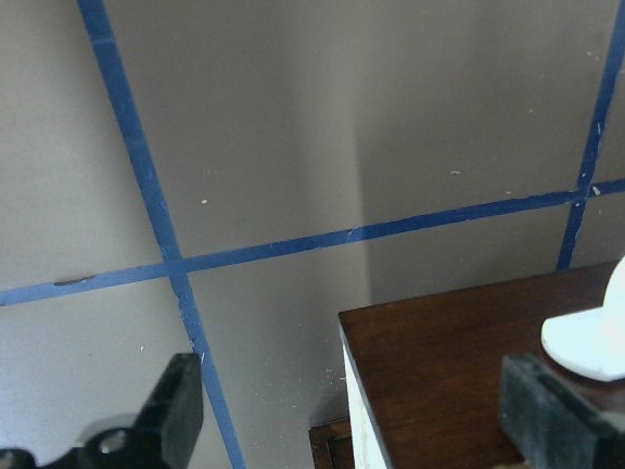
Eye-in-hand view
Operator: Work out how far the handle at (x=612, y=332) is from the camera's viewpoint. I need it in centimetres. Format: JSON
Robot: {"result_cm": 17.3}
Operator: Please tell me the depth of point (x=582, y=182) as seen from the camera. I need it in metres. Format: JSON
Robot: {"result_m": 0.290}
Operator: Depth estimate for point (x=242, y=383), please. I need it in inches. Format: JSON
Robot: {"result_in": 13.2}
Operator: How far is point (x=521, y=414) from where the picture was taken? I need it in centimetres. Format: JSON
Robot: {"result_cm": 12.9}
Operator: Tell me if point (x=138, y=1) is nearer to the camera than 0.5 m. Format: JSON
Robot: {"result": true}
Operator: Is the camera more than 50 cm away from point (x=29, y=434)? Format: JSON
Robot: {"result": false}
